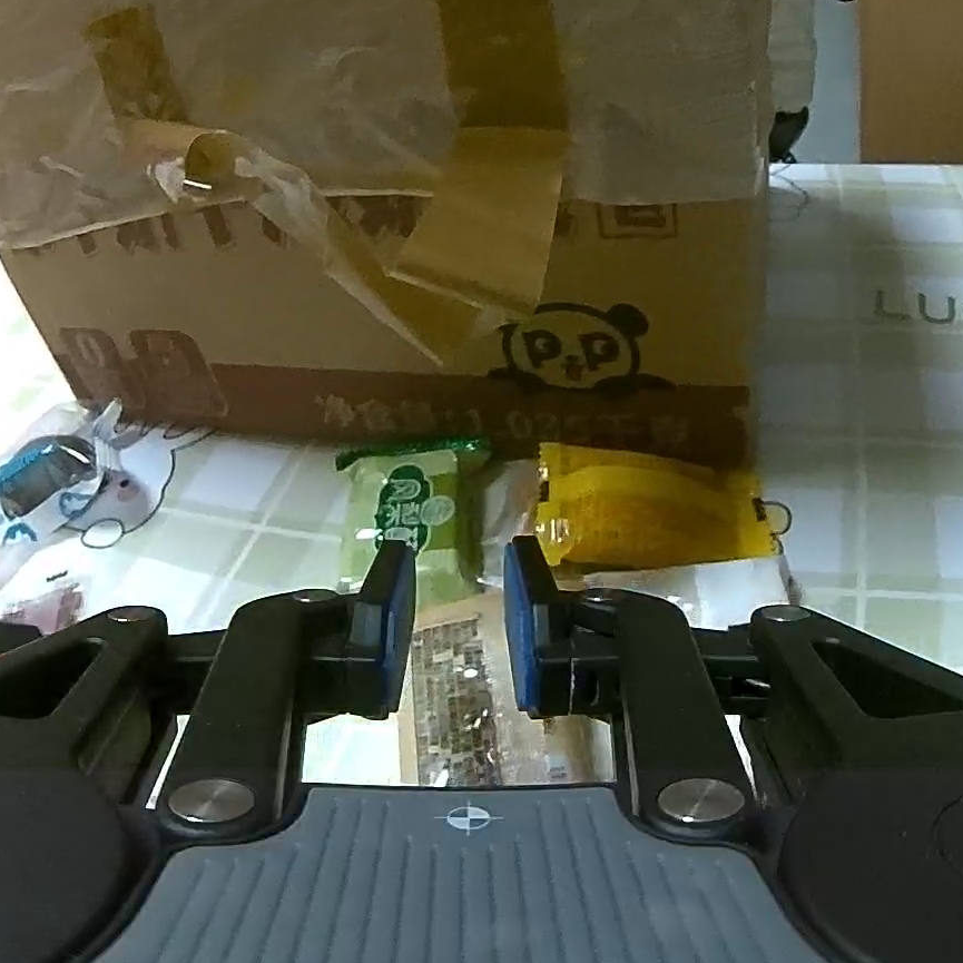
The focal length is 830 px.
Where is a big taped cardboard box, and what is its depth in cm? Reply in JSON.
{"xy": [344, 75], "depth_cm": 20.7}
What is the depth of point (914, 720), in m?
0.062
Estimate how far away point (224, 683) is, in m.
0.074
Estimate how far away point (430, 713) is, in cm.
17.5
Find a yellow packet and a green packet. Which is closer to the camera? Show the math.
Yellow packet: pixel (610, 507), depth ≈ 23.2 cm
Green packet: pixel (413, 491), depth ≈ 25.7 cm
Depths: 23.2 < 25.7
Closer to the camera: yellow packet
